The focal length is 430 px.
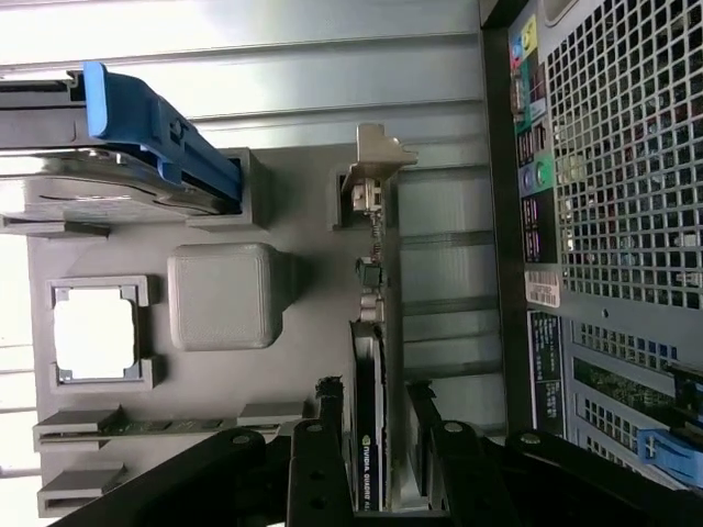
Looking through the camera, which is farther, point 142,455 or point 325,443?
point 142,455

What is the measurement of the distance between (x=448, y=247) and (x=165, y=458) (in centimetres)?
20.9

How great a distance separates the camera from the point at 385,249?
0.182 meters

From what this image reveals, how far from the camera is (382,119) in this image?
259 millimetres

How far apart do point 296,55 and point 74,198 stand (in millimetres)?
164

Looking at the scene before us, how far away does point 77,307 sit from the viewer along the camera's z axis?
236mm

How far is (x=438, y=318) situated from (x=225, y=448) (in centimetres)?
18.6

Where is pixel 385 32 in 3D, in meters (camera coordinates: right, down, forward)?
(0.021, -0.142, 0.257)

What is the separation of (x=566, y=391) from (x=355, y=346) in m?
0.142

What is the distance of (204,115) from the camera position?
259 millimetres

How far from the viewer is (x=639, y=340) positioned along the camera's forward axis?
0.158 meters

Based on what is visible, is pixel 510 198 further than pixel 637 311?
Yes

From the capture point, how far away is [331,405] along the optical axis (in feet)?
0.415

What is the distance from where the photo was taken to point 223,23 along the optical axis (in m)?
0.258

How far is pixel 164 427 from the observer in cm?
23.7

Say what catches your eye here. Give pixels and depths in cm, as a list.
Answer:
- metal bracket (375, 165): 14.0 cm
- gpu (368, 468): 18.2 cm

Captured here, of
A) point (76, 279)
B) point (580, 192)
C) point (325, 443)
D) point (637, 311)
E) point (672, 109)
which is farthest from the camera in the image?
point (76, 279)

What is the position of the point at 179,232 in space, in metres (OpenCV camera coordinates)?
(-0.099, -0.021, 0.251)
